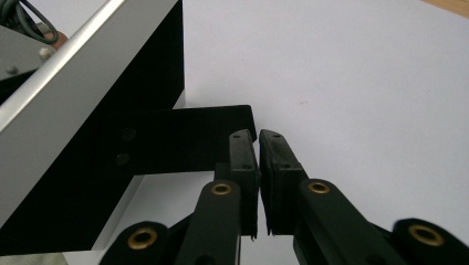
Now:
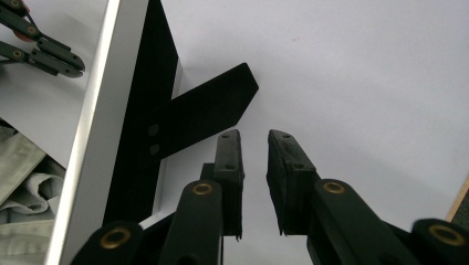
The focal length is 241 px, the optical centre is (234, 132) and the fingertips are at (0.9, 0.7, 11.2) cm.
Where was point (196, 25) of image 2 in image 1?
[210, 69]
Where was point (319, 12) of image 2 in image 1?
[329, 84]
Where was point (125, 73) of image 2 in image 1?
[119, 57]
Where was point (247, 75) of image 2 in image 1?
[248, 116]
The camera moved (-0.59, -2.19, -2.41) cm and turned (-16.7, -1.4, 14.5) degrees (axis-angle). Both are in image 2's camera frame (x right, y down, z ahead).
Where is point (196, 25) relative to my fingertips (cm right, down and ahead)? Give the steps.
In image 1: (210, 69)
Lens distortion: small
Corrected for the turn = (210, 69) rotated by (16.7, 1.4, -14.5) degrees = (187, -5)
Disparity in y = -5 - 25 = -30 px
Pixels from centre = -5 - 132 = -137 px
Depth = (focal length · move down - pixels from centre · move ahead) / disparity = (241 · (-2.19) - (-137) · (-2.41)) / (-30) = (-527.79 - 330.17) / (-30) = -857.96 / (-30) = 28.6 cm
Right of the camera = (x - centre x) · depth / focal length = (196 - 234) · 28.6 / 241 = -4.5 cm
Down from the camera = (y - centre y) · depth / focal length = (25 - 132) · 28.6 / 241 = -12.7 cm
From the fingertips = (right, down, depth) - fingertips = (-4.5, -12.7, 28.6) - (0.9, 0.7, 11.2) = (-5.4, -13.4, 17.4) cm
Between the fingers? no
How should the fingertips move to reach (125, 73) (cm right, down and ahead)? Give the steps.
In image 1: (119, 57)
Lens distortion: small
Corrected for the turn = (119, 57) rotated by (16.7, 1.4, -14.5) degrees = (86, 9)
Disparity in y = 9 - 73 = -64 px
Pixels from centre = 9 - 132 = -123 px
Depth = (focal length · move down - pixels from centre · move ahead) / disparity = (241 · (-2.19) - (-123) · (-2.41)) / (-64) = (-527.79 - 296.43) / (-64) = -824.22 / (-64) = 12.9 cm
Right of the camera = (x - centre x) · depth / focal length = (125 - 234) · 12.9 / 241 = -5.8 cm
Down from the camera = (y - centre y) · depth / focal length = (73 - 132) · 12.9 / 241 = -3.2 cm
From the fingertips = (right, down, depth) - fingertips = (-5.8, -3.2, 12.9) - (0.9, 0.7, 11.2) = (-6.7, -3.9, 1.7) cm
Between the fingers? no
